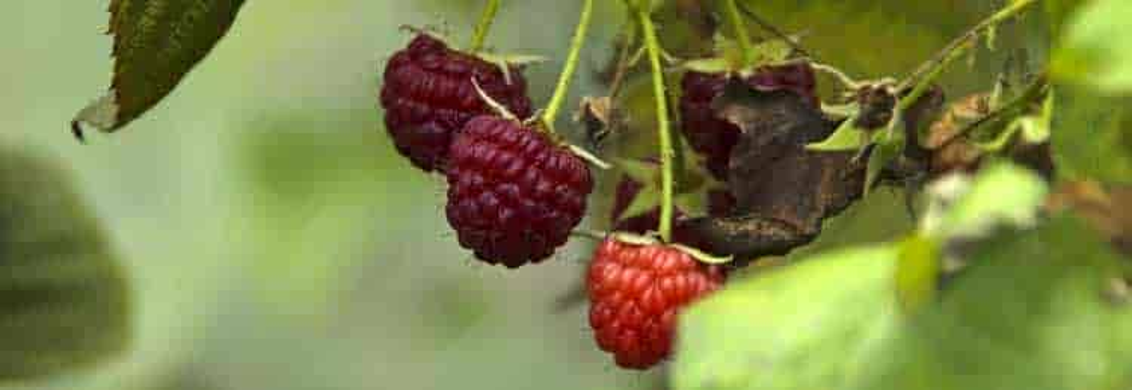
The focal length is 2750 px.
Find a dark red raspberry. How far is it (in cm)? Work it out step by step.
Pixel: (441, 97)
Endpoints: (385, 117), (519, 70)
Size in the image = sqrt((519 - 385)^2 + (117 - 70)^2) = 142 px
True size ≈ 1.8 cm
Distance = focal length * true size / size in the image = 2750 * 1.8 / 142 = 34.9 cm
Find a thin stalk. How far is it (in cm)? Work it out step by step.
Pixel: (660, 120)
Endpoints: (648, 11), (669, 241)
Size in the image = sqrt((669 - 648)^2 + (241 - 11)^2) = 231 px
True size ≈ 2.7 cm
Distance = focal length * true size / size in the image = 2750 * 2.7 / 231 = 32.1 cm
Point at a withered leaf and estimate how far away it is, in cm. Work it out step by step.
Pixel: (779, 176)
Endpoints: (769, 254), (790, 92)
Size in the image = sqrt((790 - 769)^2 + (254 - 92)^2) = 163 px
True size ≈ 1.9 cm
Distance = focal length * true size / size in the image = 2750 * 1.9 / 163 = 32.1 cm
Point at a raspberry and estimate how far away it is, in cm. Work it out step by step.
Pixel: (513, 191)
Endpoints: (465, 126), (554, 248)
Size in the image = sqrt((554 - 465)^2 + (248 - 126)^2) = 151 px
True size ≈ 1.8 cm
Distance = focal length * true size / size in the image = 2750 * 1.8 / 151 = 32.8 cm
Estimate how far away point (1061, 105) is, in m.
0.266
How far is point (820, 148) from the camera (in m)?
0.308
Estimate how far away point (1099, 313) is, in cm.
24.1
